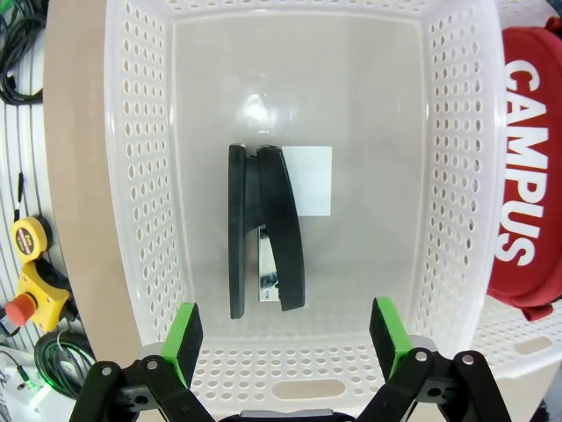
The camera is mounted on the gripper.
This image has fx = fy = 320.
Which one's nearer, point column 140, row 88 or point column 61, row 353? point column 140, row 88
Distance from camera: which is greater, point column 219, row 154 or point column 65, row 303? point column 65, row 303
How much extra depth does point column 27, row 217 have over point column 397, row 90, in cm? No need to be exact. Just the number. 13
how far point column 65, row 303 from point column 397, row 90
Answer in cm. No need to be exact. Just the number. 48
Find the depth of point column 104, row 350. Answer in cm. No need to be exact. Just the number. 27
